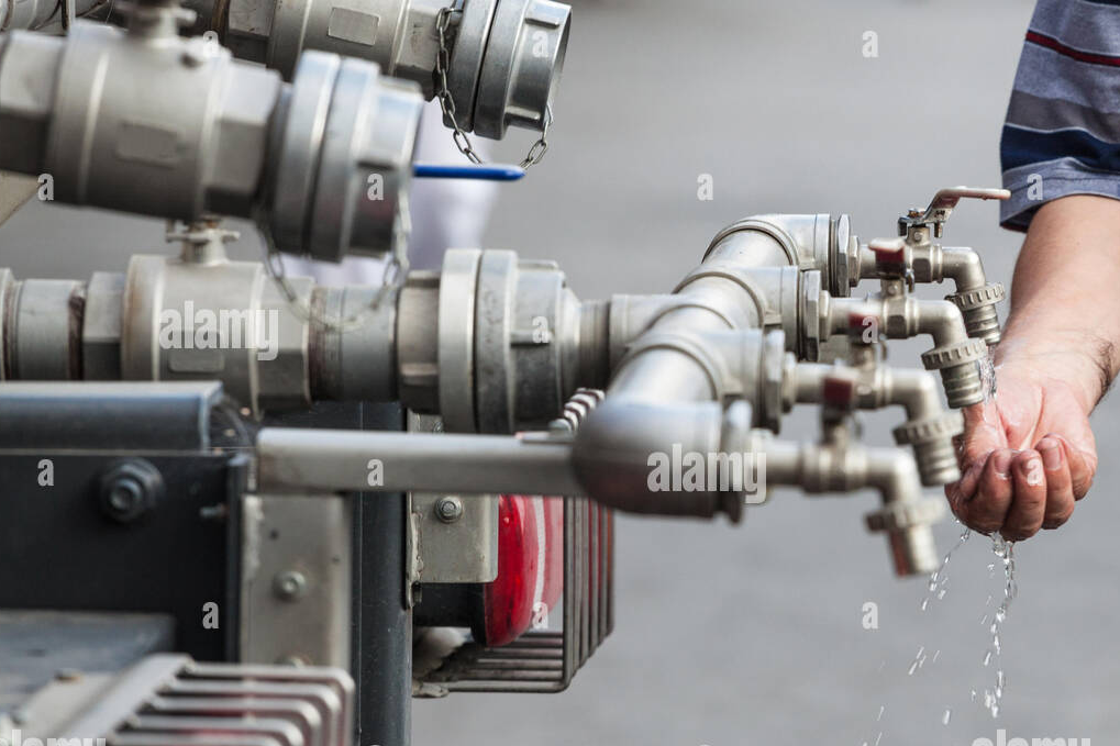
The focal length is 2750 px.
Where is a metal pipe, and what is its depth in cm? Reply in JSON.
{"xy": [412, 461], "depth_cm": 175.9}
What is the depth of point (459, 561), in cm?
226.5
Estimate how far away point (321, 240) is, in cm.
173.8
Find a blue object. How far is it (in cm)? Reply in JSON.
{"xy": [469, 171], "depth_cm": 201.3}
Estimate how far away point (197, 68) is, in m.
1.71
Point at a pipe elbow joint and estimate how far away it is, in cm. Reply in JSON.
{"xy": [651, 456], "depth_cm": 165.1}
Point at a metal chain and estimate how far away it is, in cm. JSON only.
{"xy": [379, 294], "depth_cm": 192.0}
